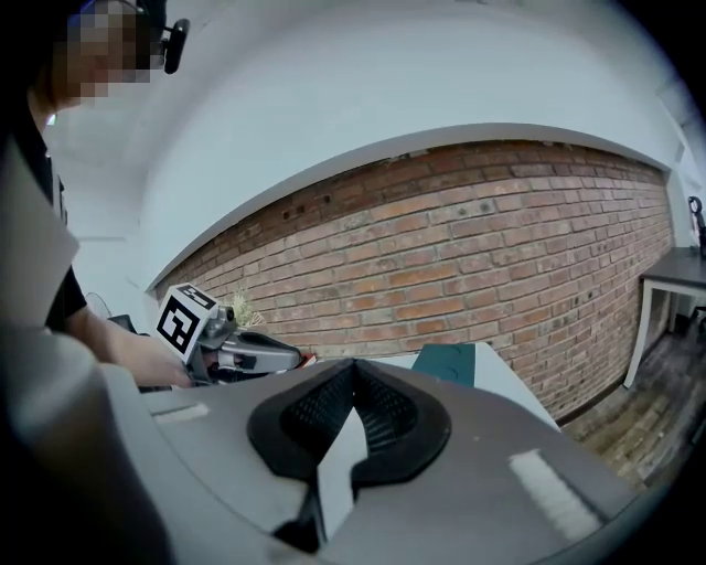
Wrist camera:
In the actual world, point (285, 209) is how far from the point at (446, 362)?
783 mm
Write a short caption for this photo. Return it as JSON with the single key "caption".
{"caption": "Wide-angle gripper view of a person working at a table beside a brick wall"}
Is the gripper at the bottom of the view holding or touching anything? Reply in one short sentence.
A thin white piece shows between the black fingers, but it isn't clear whether they are gripping it.
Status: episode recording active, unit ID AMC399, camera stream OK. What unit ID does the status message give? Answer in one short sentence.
The unit ID is AMC399.
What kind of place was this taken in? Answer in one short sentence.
It is an indoor room with white upper walls, an exposed brick section and a wood-look floor.
